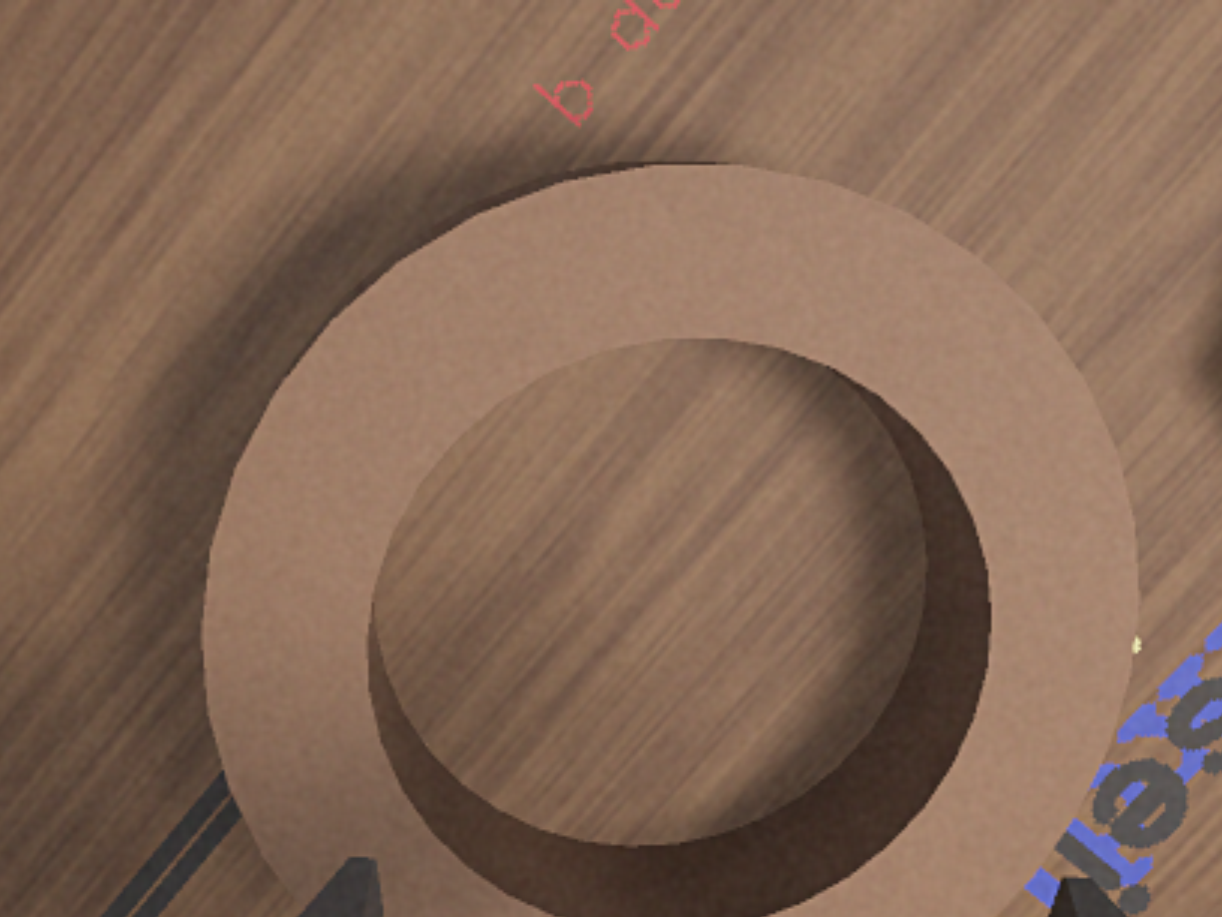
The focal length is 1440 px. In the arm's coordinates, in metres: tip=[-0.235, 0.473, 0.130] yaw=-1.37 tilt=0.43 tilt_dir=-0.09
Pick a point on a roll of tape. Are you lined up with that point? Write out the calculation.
Roll of tape: pixel (807, 867)
Going straight down, the gripper lands at: (616, 635)
Gap right in the picture ≈ 0.024 m
Gap up in the picture ≈ -0.027 m
Picture right, in the arm's axes = (cos(yaw), sin(yaw)) = (cos(-1.37), sin(-1.37)) = (0.199, -0.980)
Picture up, in the arm's axes = (-sin(yaw), cos(yaw)) = (0.980, 0.199)
Move = gap right × picture right + gap up × picture up = 0.024 × (0.199, -0.980) + (-0.027) × (0.980, 0.199) = (-0.022, -0.029) m
New position = tip + move = (-0.235, 0.473) + (-0.022, -0.029) = (-0.257, 0.444) m
Length of the move = √((-0.022)² + (-0.029)²) = 0.036 m
Lined up (within 0.02 m)? 0.036 ≥ 0.02, so no
